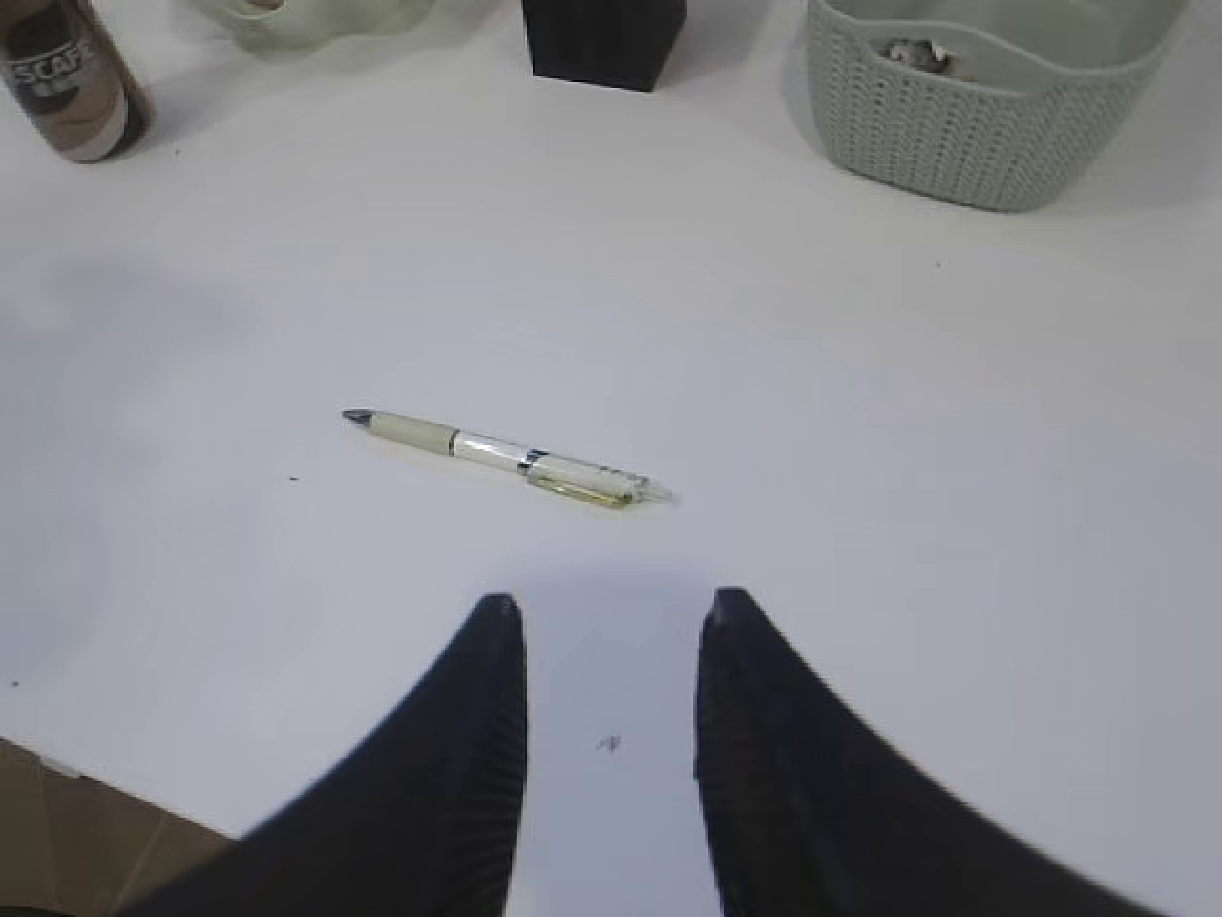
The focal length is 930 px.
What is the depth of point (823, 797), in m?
0.074
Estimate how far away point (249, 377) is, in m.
0.433
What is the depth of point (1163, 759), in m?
0.310
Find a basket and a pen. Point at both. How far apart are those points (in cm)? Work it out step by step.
Basket: pixel (974, 117), depth ≈ 39.7 cm
Pen: pixel (508, 451), depth ≈ 39.0 cm
Difference in the image plane ≈ 24.1 cm
Depth difference = 39.7 − 39.0 = 0.7 cm
Total distance = √(difference in the image plane² + depth difference²) = √(24.1² + 0.7²) = 24.1 cm
